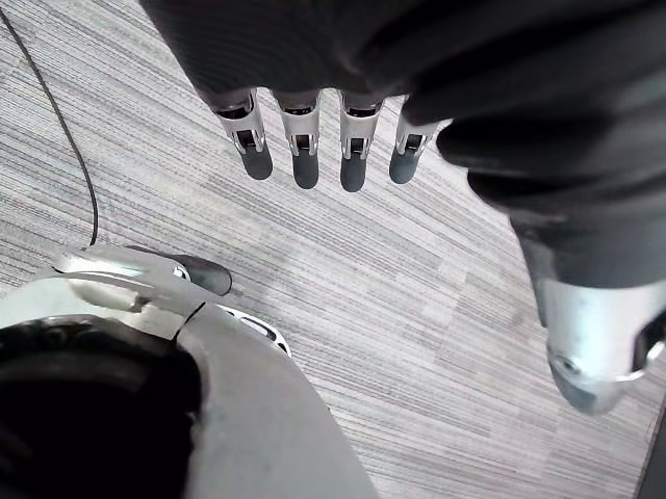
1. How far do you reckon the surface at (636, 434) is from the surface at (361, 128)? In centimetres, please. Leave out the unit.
138.4
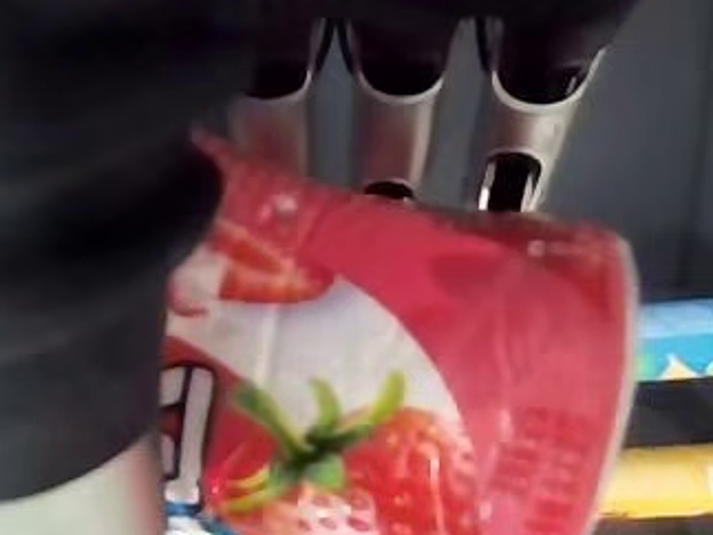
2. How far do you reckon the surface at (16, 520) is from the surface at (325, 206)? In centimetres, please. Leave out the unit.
5.9
